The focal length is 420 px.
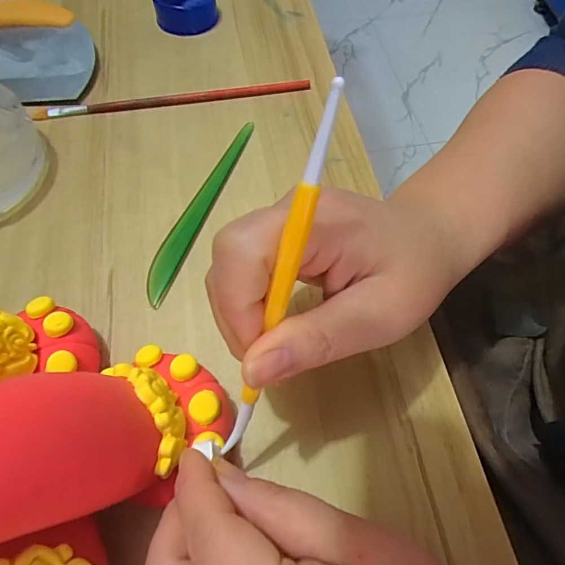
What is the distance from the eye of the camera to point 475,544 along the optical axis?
0.622 feet

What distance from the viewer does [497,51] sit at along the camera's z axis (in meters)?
1.302

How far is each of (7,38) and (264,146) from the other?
233mm

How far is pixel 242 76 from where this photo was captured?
0.328m

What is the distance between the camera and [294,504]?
0.476ft

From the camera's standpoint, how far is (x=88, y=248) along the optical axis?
26.0 centimetres

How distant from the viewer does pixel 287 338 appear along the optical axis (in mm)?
140

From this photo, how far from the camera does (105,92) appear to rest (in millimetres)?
324

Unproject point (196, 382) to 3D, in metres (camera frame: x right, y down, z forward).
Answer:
(-0.040, 0.046, 0.196)

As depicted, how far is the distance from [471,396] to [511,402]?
0.076 meters

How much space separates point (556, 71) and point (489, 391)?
0.710 feet

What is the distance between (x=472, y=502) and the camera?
0.649ft

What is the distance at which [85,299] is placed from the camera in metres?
0.245

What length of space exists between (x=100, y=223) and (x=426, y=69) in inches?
48.41

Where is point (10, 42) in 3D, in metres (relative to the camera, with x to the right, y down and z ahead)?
(-0.216, -0.191, 0.338)

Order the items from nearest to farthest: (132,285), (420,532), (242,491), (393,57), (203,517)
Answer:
(203,517) → (242,491) → (420,532) → (132,285) → (393,57)

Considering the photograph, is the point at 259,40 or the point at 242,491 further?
the point at 259,40

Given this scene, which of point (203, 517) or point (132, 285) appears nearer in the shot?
point (203, 517)

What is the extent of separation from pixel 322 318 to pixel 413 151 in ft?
3.364

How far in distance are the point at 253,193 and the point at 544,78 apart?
0.182 m

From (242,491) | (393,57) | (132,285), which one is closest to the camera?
(242,491)

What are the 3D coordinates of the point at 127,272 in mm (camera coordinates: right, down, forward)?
(-92, -6, 252)

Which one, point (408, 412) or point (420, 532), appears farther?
point (408, 412)
